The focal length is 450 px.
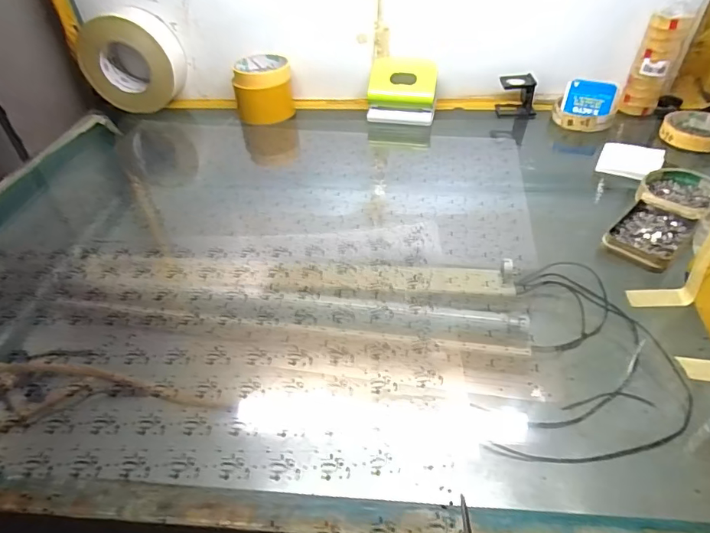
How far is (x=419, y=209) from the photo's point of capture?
0.51 m

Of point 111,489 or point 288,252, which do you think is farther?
point 288,252

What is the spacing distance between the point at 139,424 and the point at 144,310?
11.7cm

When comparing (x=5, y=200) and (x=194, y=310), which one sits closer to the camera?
(x=194, y=310)

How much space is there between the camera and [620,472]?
45.1 centimetres

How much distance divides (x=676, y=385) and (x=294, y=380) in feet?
1.52

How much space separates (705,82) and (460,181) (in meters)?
0.47

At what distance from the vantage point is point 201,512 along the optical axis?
0.28 m

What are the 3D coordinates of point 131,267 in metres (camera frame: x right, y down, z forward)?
(-0.224, 0.001, 0.450)

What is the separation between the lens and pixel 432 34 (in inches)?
26.70

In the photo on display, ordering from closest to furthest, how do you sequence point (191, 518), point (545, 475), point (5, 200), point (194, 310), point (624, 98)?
point (191, 518)
point (194, 310)
point (545, 475)
point (5, 200)
point (624, 98)

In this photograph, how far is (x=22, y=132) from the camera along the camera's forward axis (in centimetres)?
90.0

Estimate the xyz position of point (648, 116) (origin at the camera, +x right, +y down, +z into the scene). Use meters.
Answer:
(0.445, -0.227, 0.682)

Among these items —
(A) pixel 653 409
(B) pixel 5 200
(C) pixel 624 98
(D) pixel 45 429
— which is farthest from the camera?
(C) pixel 624 98

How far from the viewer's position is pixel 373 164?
58.5 cm

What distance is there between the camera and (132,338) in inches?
15.04

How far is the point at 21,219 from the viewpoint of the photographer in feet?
1.97

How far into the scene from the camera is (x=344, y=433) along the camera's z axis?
313 millimetres

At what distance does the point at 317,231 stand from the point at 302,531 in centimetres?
29.2

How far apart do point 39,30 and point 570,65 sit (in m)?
0.96

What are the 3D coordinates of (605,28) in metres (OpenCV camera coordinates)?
(0.359, -0.340, 0.644)

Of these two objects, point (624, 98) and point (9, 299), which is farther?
point (624, 98)

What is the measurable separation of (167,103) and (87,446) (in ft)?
1.89
